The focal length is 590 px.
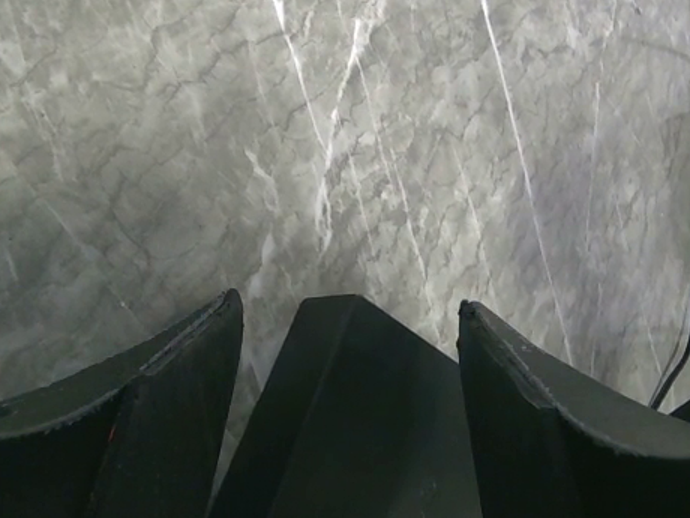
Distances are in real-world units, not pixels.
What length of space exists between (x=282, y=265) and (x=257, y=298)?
0.012 meters

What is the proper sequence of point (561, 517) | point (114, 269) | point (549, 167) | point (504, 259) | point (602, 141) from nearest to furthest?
point (561, 517)
point (114, 269)
point (504, 259)
point (549, 167)
point (602, 141)

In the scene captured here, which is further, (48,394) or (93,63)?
(93,63)

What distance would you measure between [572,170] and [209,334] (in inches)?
8.12

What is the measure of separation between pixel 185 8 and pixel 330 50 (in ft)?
0.159

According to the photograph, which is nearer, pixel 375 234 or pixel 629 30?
pixel 375 234

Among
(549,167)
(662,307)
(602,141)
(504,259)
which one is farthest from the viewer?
(662,307)

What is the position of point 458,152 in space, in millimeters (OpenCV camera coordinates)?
(43, -40, 219)

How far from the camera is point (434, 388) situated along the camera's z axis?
0.529 ft

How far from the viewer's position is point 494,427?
107 millimetres

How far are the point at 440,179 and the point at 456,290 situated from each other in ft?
0.133

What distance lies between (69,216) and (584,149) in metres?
0.233

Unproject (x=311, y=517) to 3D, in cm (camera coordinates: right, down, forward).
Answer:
(-0.7, 5.7, 13.2)

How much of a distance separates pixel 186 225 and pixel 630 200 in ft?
0.802

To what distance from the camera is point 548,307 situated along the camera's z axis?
24.5cm

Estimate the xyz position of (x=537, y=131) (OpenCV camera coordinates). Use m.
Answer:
(0.085, -0.056, 0.254)

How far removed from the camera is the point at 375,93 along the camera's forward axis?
0.196 m

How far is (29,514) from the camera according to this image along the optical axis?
6.2 cm

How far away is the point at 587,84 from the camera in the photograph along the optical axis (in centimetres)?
28.7

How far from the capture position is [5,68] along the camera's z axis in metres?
0.129

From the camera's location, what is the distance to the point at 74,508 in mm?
71

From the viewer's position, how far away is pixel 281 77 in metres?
0.174

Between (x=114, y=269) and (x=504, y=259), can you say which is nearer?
(x=114, y=269)
